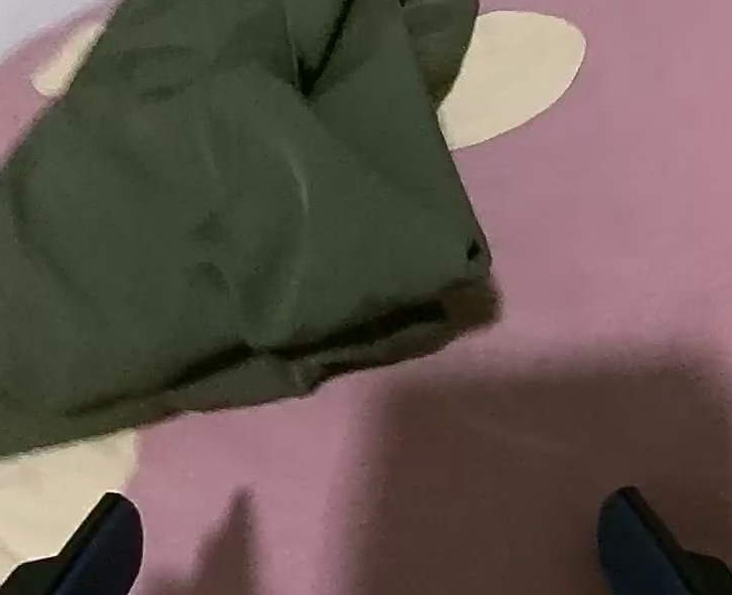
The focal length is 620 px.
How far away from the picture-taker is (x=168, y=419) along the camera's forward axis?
0.604ft

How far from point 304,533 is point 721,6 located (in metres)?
0.221

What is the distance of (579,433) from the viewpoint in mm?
128

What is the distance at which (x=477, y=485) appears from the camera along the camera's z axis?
132mm

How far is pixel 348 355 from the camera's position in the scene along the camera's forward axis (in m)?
0.164

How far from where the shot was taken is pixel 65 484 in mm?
188

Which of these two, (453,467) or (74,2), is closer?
(453,467)

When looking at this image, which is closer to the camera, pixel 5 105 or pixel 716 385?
pixel 716 385

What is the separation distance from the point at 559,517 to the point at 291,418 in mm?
77

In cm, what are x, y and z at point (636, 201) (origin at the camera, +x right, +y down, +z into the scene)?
(7.2, -2.7, 15.4)

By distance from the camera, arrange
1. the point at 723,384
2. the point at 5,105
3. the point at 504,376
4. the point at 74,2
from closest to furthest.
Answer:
the point at 723,384, the point at 504,376, the point at 5,105, the point at 74,2

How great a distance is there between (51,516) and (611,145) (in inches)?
8.45

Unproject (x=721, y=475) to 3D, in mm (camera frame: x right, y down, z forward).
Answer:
(72, 35, 107)

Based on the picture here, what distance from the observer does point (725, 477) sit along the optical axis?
10.6 centimetres

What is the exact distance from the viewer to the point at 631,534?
0.093 metres

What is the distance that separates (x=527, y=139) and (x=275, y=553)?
0.141 metres

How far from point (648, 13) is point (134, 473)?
0.238 metres

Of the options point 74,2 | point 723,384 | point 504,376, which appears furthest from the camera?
point 74,2

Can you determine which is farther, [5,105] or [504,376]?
[5,105]

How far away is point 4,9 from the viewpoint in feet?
2.869

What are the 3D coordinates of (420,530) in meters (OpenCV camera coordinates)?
(0.012, 0.052, 0.131)

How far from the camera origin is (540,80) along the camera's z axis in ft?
0.657

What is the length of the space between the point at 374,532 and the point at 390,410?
3.1cm
